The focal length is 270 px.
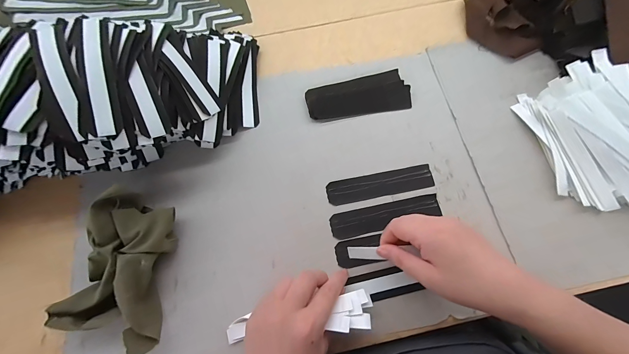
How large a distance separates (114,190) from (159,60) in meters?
0.155

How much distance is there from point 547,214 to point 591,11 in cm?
28.6

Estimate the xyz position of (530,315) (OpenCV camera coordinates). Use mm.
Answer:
(175, 112, 219)

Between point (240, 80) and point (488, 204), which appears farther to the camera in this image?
point (240, 80)

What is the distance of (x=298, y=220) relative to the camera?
345 mm

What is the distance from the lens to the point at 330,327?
0.265m

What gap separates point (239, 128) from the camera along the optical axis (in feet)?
1.241

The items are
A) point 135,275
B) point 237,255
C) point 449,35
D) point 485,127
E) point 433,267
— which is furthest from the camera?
point 449,35

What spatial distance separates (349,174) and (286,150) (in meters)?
0.093

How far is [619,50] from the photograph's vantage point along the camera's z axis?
0.394 metres

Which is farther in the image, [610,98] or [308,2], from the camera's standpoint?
[308,2]

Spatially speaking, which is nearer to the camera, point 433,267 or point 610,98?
point 433,267

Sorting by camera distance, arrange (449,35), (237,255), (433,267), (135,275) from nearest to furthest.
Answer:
1. (433,267)
2. (135,275)
3. (237,255)
4. (449,35)

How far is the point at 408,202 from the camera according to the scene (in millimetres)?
350

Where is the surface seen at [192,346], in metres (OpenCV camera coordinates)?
(-0.135, 0.188, 0.301)

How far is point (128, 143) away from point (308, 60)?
0.267 m

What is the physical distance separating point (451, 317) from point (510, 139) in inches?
9.87

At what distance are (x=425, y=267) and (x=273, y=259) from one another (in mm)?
173

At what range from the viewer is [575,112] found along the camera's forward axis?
354 mm

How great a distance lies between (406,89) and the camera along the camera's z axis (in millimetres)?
393

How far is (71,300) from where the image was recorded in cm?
29.6

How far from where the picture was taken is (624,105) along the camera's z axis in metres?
0.340

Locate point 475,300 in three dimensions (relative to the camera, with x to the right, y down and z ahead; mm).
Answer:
(137, 105, 231)
